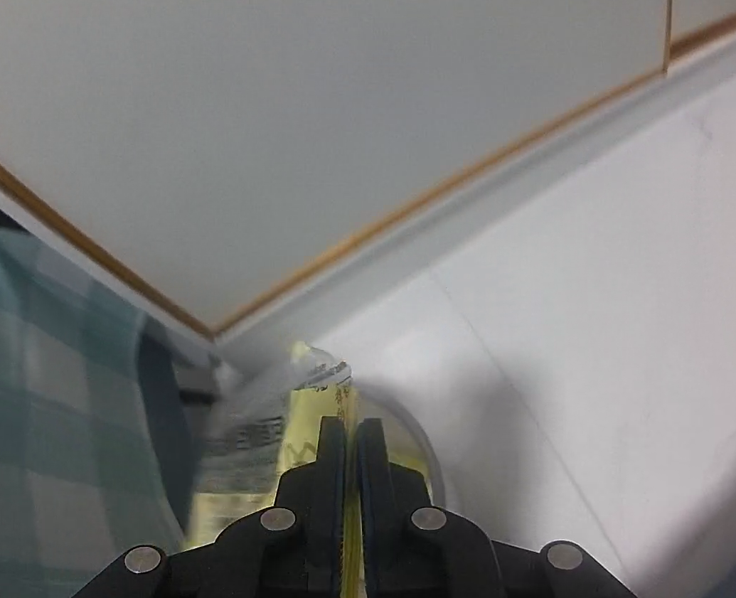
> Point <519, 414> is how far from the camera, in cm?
Roughly 47.2 centimetres from the viewpoint.
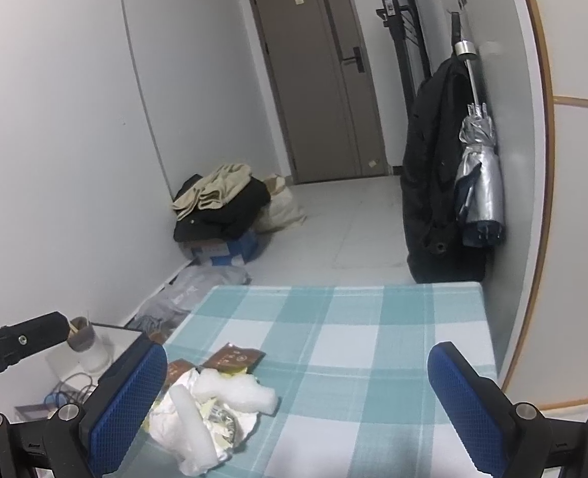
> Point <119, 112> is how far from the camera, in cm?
Roughly 112.9 centimetres from the viewpoint.
